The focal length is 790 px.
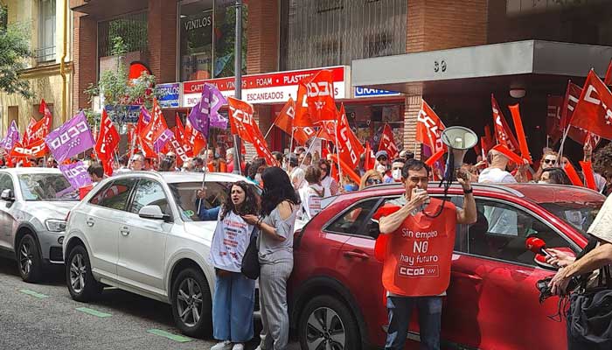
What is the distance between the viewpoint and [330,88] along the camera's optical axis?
473 inches

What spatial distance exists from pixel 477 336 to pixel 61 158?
369 inches

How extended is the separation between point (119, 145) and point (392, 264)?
2228cm

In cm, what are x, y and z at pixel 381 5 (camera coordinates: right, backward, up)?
(169, -1766, 377)

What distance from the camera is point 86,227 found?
371 inches

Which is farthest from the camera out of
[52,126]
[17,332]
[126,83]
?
[52,126]

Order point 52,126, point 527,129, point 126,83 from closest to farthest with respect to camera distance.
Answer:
1. point 527,129
2. point 126,83
3. point 52,126

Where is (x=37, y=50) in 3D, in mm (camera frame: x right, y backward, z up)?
(-10701, -31531, 4959)

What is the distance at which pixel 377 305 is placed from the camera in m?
5.91

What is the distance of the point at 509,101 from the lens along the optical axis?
600 inches

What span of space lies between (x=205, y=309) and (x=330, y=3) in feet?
42.6

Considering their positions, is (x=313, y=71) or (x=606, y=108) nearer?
(x=606, y=108)

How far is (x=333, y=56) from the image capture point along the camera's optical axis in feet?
62.4

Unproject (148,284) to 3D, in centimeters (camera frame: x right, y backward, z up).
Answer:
(-167, -836, -116)

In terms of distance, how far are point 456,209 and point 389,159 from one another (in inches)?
351

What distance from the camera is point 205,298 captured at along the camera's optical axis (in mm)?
7539

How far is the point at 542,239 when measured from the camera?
517cm

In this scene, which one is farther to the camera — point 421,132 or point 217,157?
point 217,157

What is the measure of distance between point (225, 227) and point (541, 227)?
2907mm

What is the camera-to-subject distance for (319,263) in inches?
256

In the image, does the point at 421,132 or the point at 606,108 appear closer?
the point at 606,108

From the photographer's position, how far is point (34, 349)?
718 cm

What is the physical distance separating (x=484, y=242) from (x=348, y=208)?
1380mm
